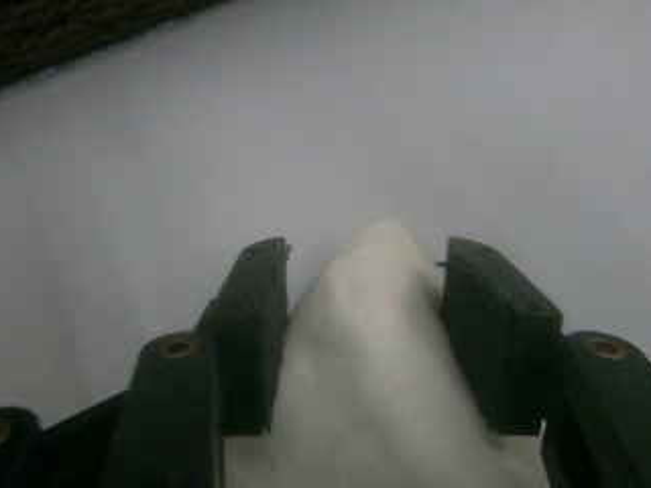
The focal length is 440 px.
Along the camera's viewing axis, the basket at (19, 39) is 5.8 inches out.
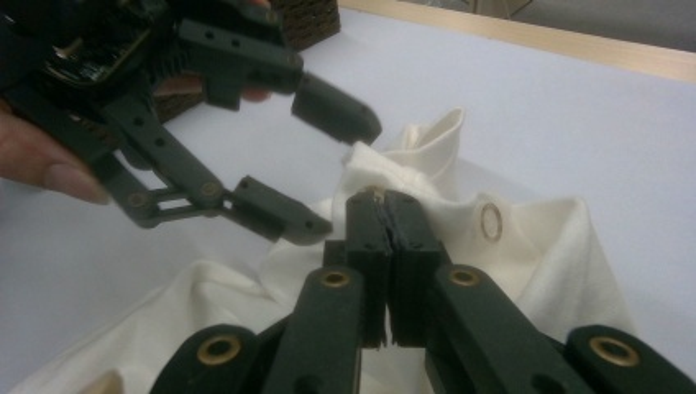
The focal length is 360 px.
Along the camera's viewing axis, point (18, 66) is 4.4 inches out.
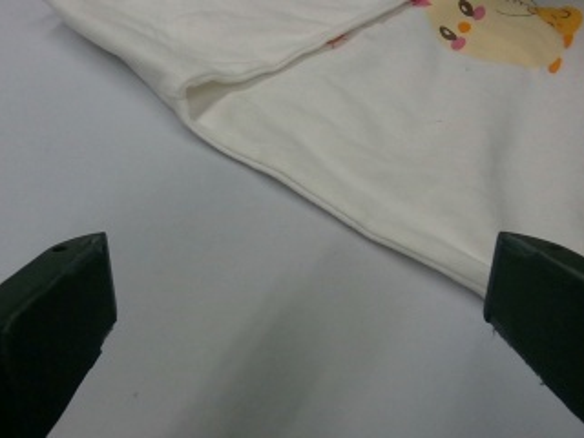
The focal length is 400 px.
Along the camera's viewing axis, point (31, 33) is 9.5 inches out.
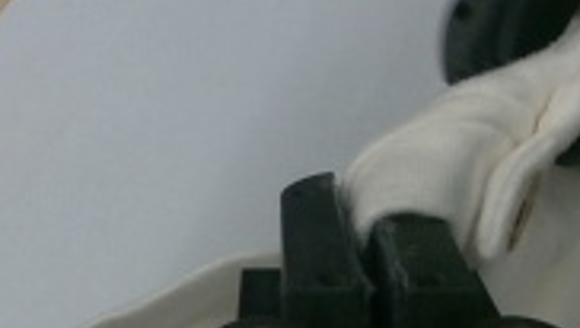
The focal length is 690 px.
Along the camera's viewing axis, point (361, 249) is 3.7 inches out.
